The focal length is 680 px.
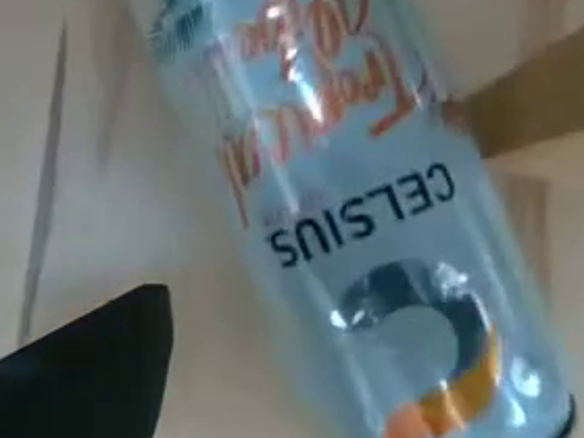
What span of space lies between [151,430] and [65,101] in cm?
10.0

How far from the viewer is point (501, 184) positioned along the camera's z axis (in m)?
0.180

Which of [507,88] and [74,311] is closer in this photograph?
[507,88]

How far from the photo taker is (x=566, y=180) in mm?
181

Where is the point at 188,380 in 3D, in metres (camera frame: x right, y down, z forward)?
(-0.025, 0.040, 0.174)

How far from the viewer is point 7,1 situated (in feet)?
0.567

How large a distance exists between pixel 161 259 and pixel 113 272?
1.2cm

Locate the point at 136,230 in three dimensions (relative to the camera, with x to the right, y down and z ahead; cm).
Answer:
(-3.8, 0.3, 17.4)

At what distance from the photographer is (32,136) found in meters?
0.173

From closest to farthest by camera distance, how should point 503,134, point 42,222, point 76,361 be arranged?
point 76,361 → point 503,134 → point 42,222

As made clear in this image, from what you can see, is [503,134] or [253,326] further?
[253,326]

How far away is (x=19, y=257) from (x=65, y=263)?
1.1cm

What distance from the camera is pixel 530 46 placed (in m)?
0.182

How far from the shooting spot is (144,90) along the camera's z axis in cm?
17.5

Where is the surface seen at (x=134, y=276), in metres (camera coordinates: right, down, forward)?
(-0.038, 0.014, 0.174)

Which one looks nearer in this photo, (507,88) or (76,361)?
(76,361)

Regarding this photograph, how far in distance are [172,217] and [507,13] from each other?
0.106m

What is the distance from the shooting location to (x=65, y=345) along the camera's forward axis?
85mm

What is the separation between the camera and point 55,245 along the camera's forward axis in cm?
17.2

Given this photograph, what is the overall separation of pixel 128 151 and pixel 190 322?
0.149ft

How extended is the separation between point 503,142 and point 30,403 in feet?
0.373

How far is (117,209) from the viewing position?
174mm

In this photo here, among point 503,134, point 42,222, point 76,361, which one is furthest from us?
point 42,222
